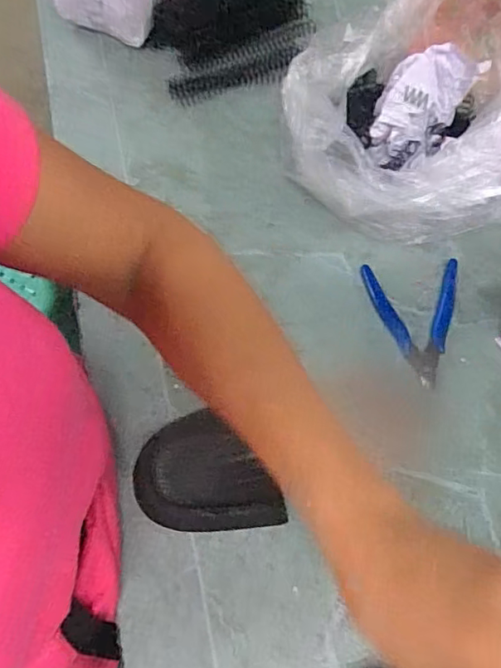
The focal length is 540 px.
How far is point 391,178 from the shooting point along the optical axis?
0.45m

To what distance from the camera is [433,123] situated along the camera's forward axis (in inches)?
19.75

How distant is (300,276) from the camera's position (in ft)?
1.63

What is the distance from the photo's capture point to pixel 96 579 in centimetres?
38.2

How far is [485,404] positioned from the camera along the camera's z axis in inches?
17.52

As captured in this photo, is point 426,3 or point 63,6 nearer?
point 426,3

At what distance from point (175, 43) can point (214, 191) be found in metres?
0.20

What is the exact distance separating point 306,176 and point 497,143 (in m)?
0.17

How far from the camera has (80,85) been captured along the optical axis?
0.62 metres

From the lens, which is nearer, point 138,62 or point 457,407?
point 457,407

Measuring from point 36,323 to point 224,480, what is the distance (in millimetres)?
203

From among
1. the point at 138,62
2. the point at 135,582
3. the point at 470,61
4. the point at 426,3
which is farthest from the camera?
the point at 138,62

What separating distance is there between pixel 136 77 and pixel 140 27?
0.05 metres

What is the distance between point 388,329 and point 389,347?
0.055 ft

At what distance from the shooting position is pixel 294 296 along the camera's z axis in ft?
1.59

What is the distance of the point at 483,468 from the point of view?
0.43 metres

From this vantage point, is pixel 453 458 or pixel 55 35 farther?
pixel 55 35

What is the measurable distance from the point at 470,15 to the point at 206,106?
0.909ft

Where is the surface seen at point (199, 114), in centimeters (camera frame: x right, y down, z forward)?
(-5.4, -23.6, 58.1)

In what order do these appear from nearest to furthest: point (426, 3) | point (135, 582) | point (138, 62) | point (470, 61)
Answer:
point (135, 582)
point (470, 61)
point (426, 3)
point (138, 62)

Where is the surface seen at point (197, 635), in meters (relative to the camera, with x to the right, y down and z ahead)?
(-0.037, 0.216, 0.391)

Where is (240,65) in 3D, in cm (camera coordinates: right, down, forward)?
(-1.1, -30.0, 60.2)

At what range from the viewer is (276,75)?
59.6 centimetres
